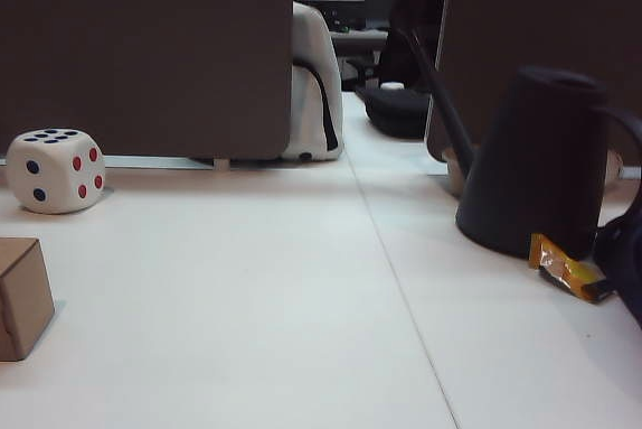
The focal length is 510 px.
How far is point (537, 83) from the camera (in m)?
0.48
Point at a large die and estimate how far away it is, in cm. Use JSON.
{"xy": [54, 165], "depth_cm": 56.6}
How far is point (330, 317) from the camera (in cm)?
42.3
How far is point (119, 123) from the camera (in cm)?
72.0
